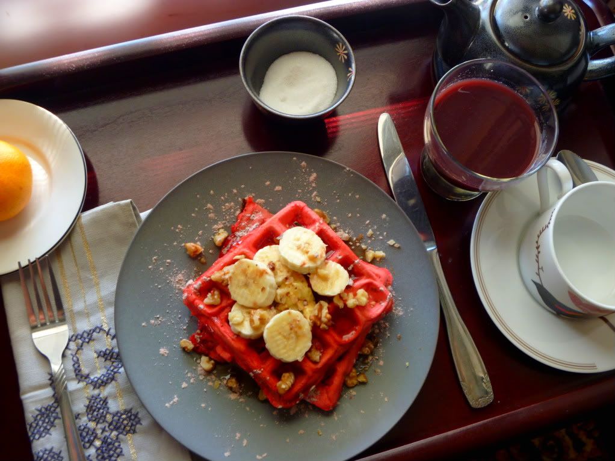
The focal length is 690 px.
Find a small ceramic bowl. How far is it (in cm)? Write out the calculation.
Position in the image: (289, 43)
Opposite edges: (241, 55), (354, 59)
Size in pixels = √((354 − 241)² + (59 − 55)²) = 113 px
True size ≈ 8.3 cm
Depth = focal length × true size ÷ size in pixels = 690 × 8.3 ÷ 113 = 50.7 cm
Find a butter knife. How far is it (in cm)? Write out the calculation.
Position in the image: (420, 221)
Opposite edges: (381, 115), (484, 405)
Size in pixels = √((484 − 381)² + (405 − 115)²) = 308 px
True size ≈ 22.3 cm
Depth = focal length × true size ÷ size in pixels = 690 × 22.3 ÷ 308 = 50.0 cm
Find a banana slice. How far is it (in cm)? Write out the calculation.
Position in the image: (287, 336)
Opposite edges: (285, 361), (290, 310)
Size in pixels = √((290 − 285)² + (361 − 310)²) = 51 px
True size ≈ 3.3 cm
Depth = focal length × true size ÷ size in pixels = 690 × 3.3 ÷ 51 = 44.6 cm
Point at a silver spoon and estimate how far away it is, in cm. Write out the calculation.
Position in the image: (576, 168)
Opposite edges: (559, 150), (590, 181)
Size in pixels = √((590 − 559)² + (181 − 150)²) = 44 px
True size ≈ 3.1 cm
Depth = focal length × true size ÷ size in pixels = 690 × 3.1 ÷ 44 = 48.6 cm
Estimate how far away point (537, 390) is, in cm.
49.0
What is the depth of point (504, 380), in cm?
48.9
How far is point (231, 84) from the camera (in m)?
0.534
